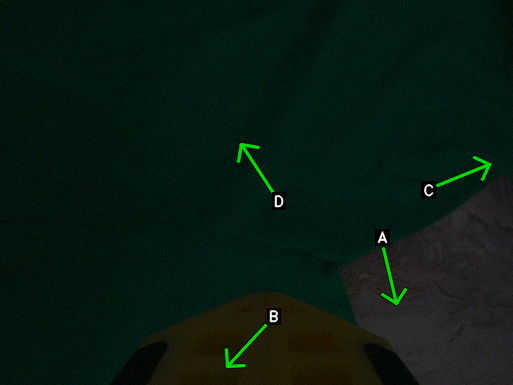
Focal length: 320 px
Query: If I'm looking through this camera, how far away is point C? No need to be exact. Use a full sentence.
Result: The range from the camera to point C is 0.28 meters.
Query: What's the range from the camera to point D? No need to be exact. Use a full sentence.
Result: From the lens, point D is about 0.16 meters away.
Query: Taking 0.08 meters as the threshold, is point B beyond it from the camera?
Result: no
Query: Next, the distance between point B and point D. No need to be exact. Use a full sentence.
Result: The distance separating point B and point D is roughly 0.12 meters.
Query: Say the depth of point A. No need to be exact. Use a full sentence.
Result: Point A appears at a camera distance of 0.22 meters.
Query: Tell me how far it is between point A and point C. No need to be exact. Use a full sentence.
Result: The distance of point A from point C is about 0.16 meters.
